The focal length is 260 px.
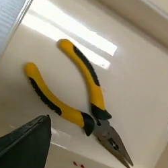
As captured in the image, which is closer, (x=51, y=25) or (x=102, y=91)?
(x=51, y=25)

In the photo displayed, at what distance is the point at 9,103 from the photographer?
0.882 ft

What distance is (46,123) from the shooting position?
149 millimetres

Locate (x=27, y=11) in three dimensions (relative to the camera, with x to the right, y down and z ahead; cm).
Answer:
(-5.2, -6.8, 26.1)

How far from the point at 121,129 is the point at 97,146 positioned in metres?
0.03

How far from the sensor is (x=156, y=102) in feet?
1.02

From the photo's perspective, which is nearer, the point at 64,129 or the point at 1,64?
the point at 1,64

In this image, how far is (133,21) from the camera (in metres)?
0.28

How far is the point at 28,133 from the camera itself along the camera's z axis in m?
0.12

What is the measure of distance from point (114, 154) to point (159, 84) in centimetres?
9.7

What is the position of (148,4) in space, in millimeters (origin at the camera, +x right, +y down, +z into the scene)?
(54, -66, 217)

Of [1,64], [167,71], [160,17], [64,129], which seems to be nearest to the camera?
[160,17]

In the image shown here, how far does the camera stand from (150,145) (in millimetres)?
317

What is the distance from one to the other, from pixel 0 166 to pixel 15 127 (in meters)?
0.18

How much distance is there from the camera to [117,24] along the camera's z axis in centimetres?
28.4

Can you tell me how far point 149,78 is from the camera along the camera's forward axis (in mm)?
303

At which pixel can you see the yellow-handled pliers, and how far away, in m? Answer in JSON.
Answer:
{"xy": [72, 114], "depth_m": 0.272}
